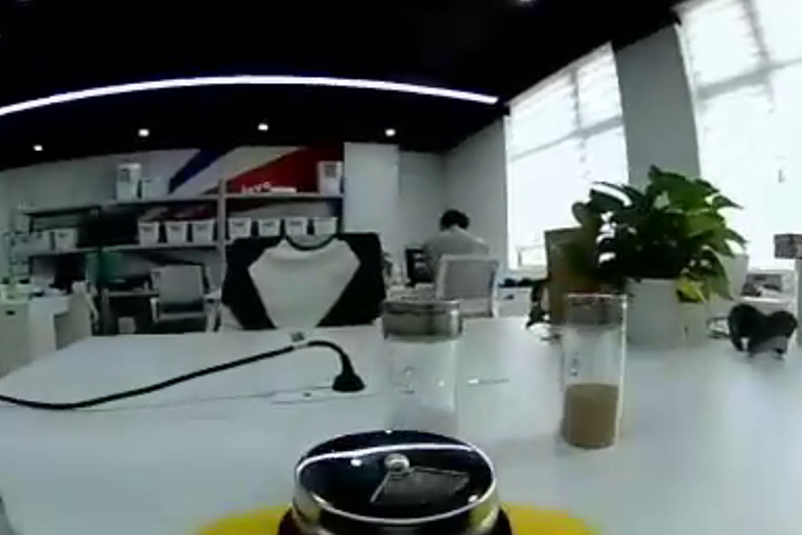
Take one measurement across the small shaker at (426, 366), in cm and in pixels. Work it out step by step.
Physical size ≈ 4.3 cm
Edges: (389, 366), (456, 366)
Size in pixels = 456 − 389 = 67 px
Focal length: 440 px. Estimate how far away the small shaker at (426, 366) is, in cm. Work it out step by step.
Depth = focal length × physical size ÷ size in pixels = 440 × 4.3 ÷ 67 = 28.2 cm
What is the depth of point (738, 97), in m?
1.696
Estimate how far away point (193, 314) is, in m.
3.895
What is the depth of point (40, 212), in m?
3.918
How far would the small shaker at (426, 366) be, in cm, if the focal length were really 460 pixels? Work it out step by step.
Depth = focal length × physical size ÷ size in pixels = 460 × 4.3 ÷ 67 = 29.5 cm
